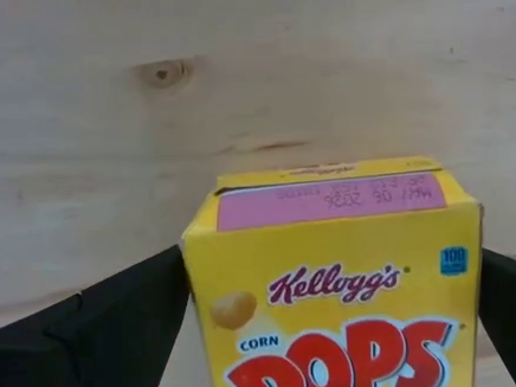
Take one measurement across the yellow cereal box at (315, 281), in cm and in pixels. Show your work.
Real size: about 7.2 cm
Opposite edges: (191, 281), (477, 281)
Size in pixels = 477 - 191 = 286 px
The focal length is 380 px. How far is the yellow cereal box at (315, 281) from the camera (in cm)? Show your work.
Distance from the camera = focal length * real size / size in pixels = 380 * 7.2 / 286 = 9.6 cm
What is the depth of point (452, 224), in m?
0.09
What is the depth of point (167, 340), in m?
0.09
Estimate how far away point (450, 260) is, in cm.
9.6
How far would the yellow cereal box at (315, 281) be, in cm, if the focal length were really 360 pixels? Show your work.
Distance from the camera = focal length * real size / size in pixels = 360 * 7.2 / 286 = 9.1 cm
